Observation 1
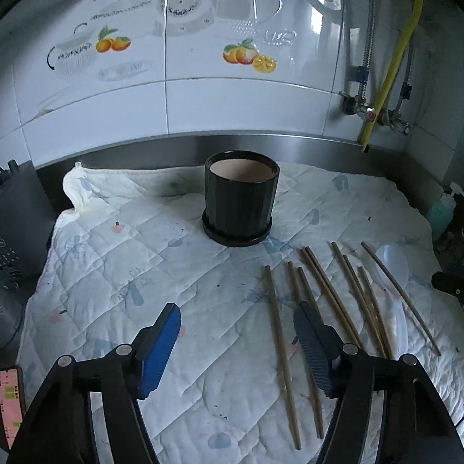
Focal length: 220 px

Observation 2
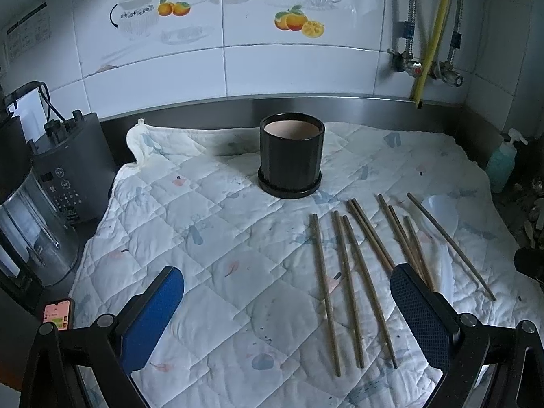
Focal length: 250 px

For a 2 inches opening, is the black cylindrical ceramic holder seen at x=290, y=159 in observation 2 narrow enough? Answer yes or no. No
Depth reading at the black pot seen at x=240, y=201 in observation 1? ~10.9 inches
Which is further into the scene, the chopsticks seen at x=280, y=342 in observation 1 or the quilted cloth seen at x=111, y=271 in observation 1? The quilted cloth
